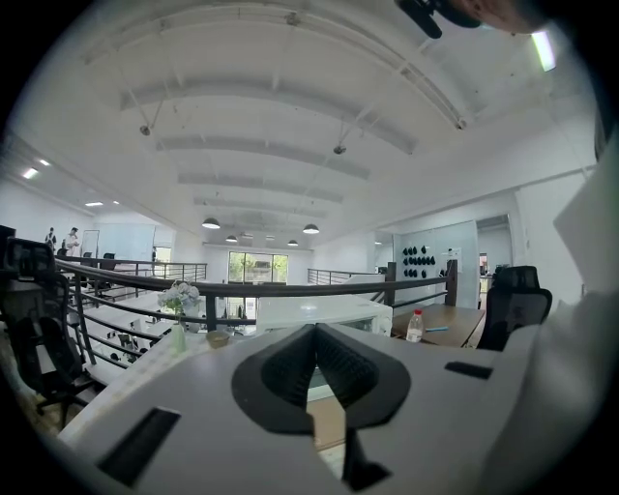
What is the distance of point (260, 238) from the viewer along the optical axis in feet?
19.74

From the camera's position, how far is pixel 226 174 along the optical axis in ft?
11.69

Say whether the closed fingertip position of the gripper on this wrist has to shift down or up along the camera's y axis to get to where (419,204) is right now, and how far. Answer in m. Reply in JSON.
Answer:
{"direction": "up", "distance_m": 0.906}

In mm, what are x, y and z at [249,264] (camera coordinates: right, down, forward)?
(-2583, 681, 5825)

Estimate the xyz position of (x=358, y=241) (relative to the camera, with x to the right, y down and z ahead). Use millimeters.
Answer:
(1478, -218, 4397)

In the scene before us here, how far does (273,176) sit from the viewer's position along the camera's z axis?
381.7cm

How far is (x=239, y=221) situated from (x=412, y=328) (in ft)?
21.02

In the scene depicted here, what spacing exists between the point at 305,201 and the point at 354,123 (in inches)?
134.72

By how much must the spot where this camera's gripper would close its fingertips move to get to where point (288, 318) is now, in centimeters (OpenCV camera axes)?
(-6.4, 12.5, 23.6)

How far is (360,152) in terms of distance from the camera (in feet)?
9.11

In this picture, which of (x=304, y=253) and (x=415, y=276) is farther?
(x=304, y=253)

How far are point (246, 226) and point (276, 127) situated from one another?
4.57 m

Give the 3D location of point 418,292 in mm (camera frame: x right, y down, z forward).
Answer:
(3405, 1404, 3907)

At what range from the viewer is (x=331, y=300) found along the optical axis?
0.56 metres

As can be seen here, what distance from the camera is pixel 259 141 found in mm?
2592

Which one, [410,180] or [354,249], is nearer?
[410,180]

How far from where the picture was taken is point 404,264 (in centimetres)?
437.9

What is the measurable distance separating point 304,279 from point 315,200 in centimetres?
363.6

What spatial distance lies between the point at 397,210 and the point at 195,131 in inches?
180.58

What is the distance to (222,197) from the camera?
4.51m

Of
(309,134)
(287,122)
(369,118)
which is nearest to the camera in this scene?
(369,118)

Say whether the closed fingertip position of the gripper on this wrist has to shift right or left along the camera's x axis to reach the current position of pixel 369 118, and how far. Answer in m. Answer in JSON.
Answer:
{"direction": "right", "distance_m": 0.982}

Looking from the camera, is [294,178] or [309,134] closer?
[309,134]

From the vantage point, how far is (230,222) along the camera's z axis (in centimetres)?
570.0

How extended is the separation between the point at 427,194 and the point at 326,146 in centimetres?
226.9

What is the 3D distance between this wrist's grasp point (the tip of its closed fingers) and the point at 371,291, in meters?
1.16

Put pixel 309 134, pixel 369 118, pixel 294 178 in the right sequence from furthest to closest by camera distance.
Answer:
pixel 294 178
pixel 309 134
pixel 369 118
